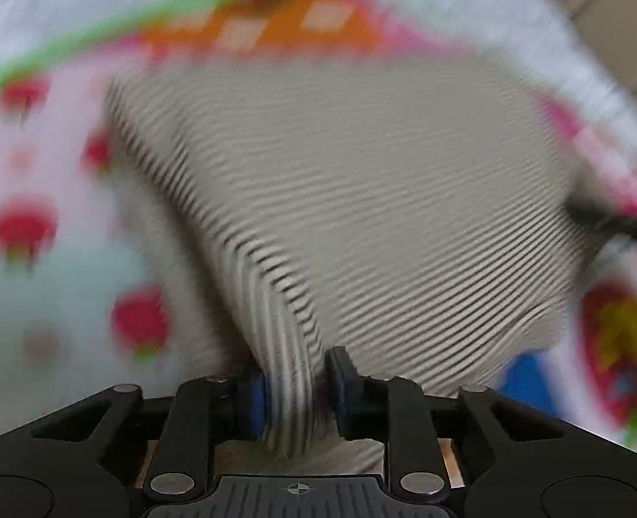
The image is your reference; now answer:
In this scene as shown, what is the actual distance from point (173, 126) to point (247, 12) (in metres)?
0.170

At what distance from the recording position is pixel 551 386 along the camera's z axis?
231 mm

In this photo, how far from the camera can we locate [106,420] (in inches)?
2.97

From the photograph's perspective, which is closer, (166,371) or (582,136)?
(166,371)

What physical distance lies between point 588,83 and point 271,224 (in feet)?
2.182

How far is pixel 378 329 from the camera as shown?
0.479 feet

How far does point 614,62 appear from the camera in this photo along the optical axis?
1.941 feet

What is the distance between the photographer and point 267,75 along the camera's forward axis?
18.7 cm

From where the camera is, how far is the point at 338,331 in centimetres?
14.2

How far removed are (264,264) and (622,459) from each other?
11.8cm

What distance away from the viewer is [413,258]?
0.164 metres

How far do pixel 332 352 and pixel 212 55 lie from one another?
202 mm

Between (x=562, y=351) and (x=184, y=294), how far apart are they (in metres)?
0.239

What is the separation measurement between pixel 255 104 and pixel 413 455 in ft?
0.502

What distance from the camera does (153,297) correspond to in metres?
0.162

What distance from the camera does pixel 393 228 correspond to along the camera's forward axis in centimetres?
16.7

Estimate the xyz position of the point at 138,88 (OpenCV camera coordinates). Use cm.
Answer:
(-7.9, -7.6, 16.6)

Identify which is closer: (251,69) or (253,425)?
(253,425)

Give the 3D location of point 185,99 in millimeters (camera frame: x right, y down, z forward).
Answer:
(-57, -69, 169)

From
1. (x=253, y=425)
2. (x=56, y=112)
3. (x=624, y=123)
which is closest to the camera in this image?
(x=253, y=425)

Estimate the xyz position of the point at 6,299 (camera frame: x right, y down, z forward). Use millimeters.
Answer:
(-117, 15, 129)

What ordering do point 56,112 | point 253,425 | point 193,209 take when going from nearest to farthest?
1. point 253,425
2. point 193,209
3. point 56,112
